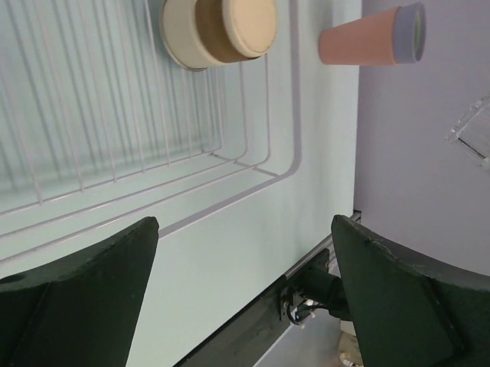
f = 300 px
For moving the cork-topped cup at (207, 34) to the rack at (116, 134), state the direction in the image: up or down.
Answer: down
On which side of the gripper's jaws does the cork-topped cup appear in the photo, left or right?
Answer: left
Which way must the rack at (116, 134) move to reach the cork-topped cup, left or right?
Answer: right
